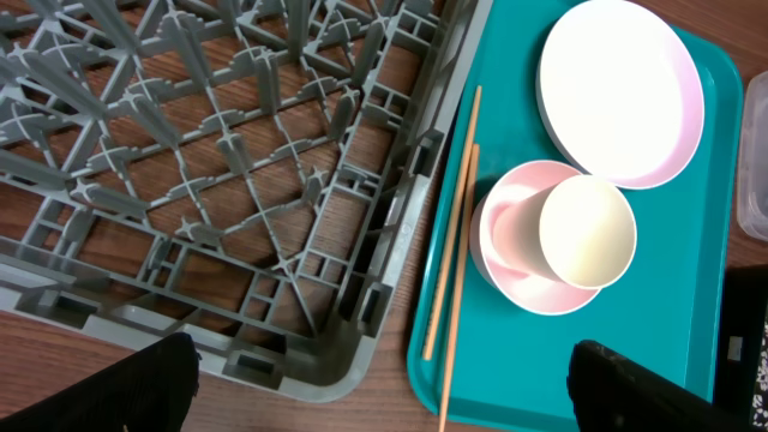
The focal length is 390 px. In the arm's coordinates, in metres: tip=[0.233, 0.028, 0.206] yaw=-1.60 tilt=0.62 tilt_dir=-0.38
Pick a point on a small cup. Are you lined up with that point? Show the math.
Small cup: pixel (564, 235)
Where the gripper would land, going straight down: (317, 292)
Gap right in the picture ≈ 0.156 m
Gap up in the picture ≈ 0.043 m
Picture right, in the arm's axes = (cos(yaw), sin(yaw)) = (cos(-1.60), sin(-1.60)) = (-0.029, -1.000)
Picture up, in the arm's axes = (-sin(yaw), cos(yaw)) = (1.000, -0.029)
Move = gap right × picture right + gap up × picture up = 0.156 × (-0.029, -1.000) + 0.043 × (1.000, -0.029) = (0.038, -0.157) m
Goal = tip + move = (0.233, 0.028) + (0.038, -0.157) = (0.271, -0.129) m
Distance to move = √(0.038² + (-0.157)²) = 0.162 m
Lined up (within 0.02 m)? 0.162 ≥ 0.02, so no
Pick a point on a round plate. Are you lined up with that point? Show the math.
Round plate: pixel (619, 94)
Where the gripper would land, going straight down: (317, 292)
Gap right in the picture ≈ 0.287 m
Gap up in the picture ≈ 0.191 m
Picture right, in the arm's axes = (cos(yaw), sin(yaw)) = (cos(-1.60), sin(-1.60)) = (-0.029, -1.000)
Picture up, in the arm's axes = (-sin(yaw), cos(yaw)) = (1.000, -0.029)
Move = gap right × picture right + gap up × picture up = 0.287 × (-0.029, -1.000) + 0.191 × (1.000, -0.029) = (0.183, -0.293) m
Goal = tip + move = (0.233, 0.028) + (0.183, -0.293) = (0.416, -0.265) m
Distance to move = √(0.183² + (-0.293)²) = 0.345 m
Lined up (within 0.02 m)? 0.345 ≥ 0.02, so no
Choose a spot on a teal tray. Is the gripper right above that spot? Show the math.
Teal tray: pixel (652, 317)
Where the gripper would land, going straight down: (317, 292)
Gap right in the picture ≈ 0.319 m
Gap up in the picture ≈ -0.026 m
Picture right, in the arm's axes = (cos(yaw), sin(yaw)) = (cos(-1.60), sin(-1.60)) = (-0.029, -1.000)
Picture up, in the arm's axes = (-sin(yaw), cos(yaw)) = (1.000, -0.029)
Move = gap right × picture right + gap up × picture up = 0.319 × (-0.029, -1.000) + (-0.026) × (1.000, -0.029) = (-0.035, -0.318) m
Goal = tip + move = (0.233, 0.028) + (-0.035, -0.318) = (0.198, -0.290) m
Distance to move = √((-0.035)² + (-0.318)²) = 0.320 m
Lined up (within 0.02 m)? 0.320 ≥ 0.02, so no
